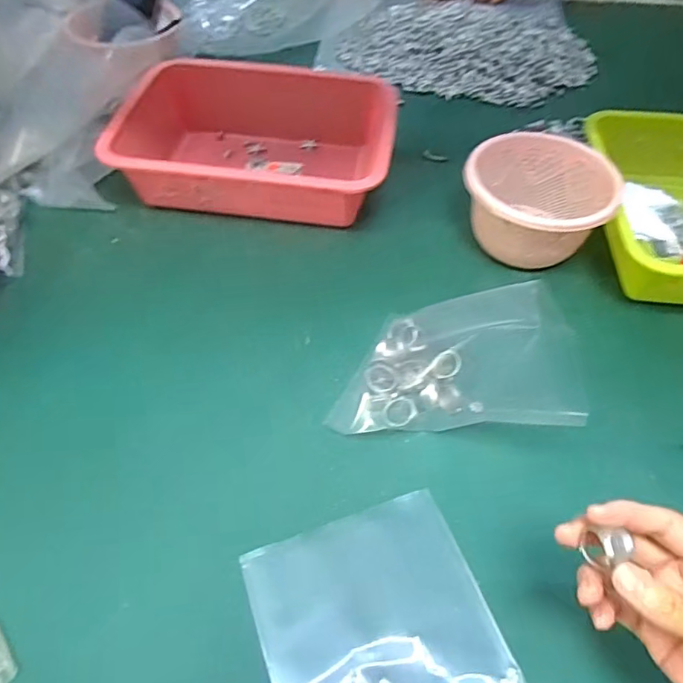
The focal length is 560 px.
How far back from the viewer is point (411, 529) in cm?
41.5

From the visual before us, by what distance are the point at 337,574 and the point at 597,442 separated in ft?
0.790

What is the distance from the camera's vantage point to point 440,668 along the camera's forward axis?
359mm

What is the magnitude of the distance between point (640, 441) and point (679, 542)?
218mm

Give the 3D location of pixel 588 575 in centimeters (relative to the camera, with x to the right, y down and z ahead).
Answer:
(12.4, 11.7, 27.8)

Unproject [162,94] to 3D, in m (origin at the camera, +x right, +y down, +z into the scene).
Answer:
(-0.214, -0.295, 0.663)

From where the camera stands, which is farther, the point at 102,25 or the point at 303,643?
the point at 102,25

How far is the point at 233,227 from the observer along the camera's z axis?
63.6 cm

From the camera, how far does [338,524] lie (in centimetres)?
42.0

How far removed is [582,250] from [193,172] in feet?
1.366

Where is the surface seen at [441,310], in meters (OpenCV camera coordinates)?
(0.096, -0.030, 0.535)

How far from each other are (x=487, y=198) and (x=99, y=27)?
0.590m

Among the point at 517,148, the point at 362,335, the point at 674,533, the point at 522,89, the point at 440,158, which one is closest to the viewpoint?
the point at 674,533

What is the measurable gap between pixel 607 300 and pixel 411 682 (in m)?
0.402

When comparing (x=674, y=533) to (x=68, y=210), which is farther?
(x=68, y=210)

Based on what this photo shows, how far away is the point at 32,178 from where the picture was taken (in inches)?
24.97

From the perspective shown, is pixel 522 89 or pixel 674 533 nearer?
pixel 674 533

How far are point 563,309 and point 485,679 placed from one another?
0.338 metres

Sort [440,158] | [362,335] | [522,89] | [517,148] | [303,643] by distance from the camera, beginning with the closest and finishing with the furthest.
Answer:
[303,643]
[362,335]
[517,148]
[440,158]
[522,89]

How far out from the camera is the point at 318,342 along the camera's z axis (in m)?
0.528

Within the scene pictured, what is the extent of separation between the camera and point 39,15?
2.326 feet

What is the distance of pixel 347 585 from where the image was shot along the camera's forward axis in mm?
390

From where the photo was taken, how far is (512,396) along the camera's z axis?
0.487m
